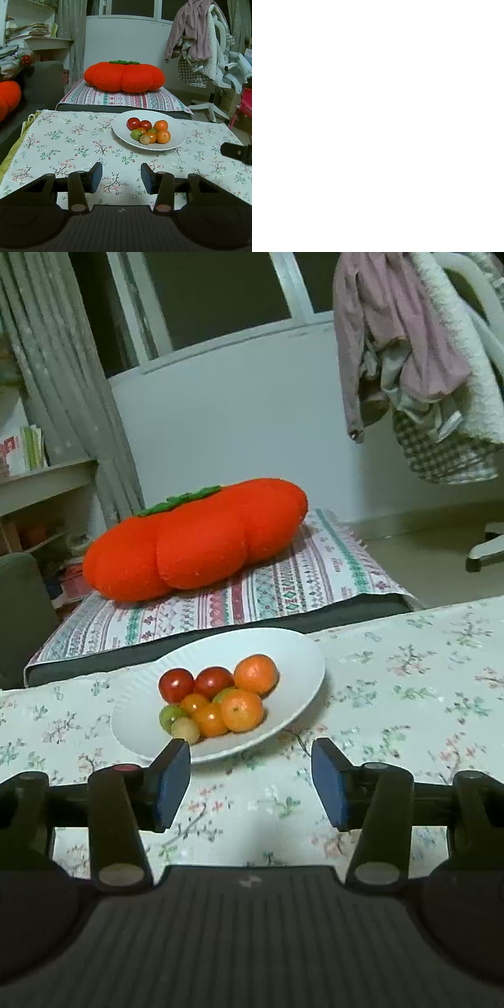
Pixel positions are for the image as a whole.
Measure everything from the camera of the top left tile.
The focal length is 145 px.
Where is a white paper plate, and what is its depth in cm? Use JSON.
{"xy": [174, 128], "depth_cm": 41.5}
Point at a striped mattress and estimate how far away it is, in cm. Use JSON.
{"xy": [121, 100], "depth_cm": 53.3}
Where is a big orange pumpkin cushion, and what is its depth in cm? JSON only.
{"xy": [123, 76], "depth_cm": 50.5}
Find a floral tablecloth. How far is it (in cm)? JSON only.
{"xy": [71, 143], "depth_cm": 36.4}
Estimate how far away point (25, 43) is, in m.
0.75
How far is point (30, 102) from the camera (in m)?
0.52
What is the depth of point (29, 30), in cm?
70.2
